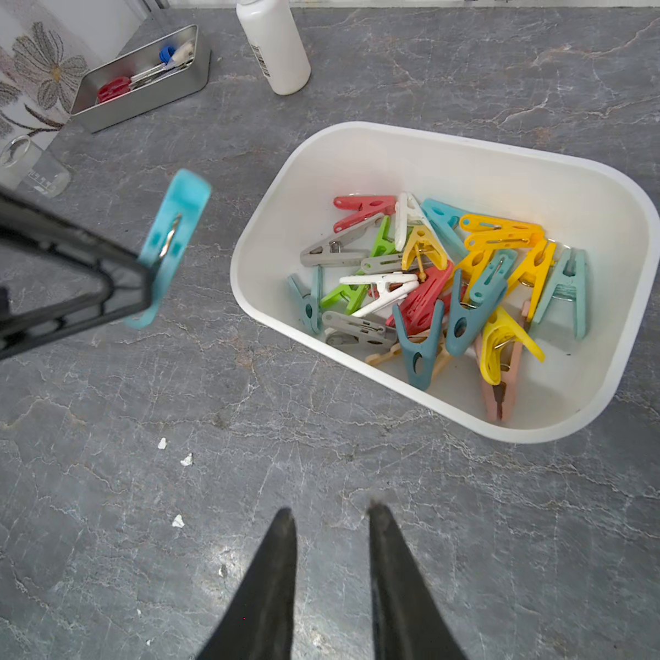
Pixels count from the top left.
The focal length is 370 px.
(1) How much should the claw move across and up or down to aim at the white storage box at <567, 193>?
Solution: 15.1 cm to the right and 5.0 cm up
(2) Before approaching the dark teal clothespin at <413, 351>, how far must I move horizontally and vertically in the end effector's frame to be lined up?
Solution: 5.7 cm to the right and 3.7 cm down
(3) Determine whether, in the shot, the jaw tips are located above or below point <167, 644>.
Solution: above
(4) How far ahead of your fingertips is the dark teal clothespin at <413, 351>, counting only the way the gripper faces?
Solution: about 14.7 cm
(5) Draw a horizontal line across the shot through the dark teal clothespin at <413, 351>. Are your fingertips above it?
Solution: no
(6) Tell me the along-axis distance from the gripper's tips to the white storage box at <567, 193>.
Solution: about 18.1 cm
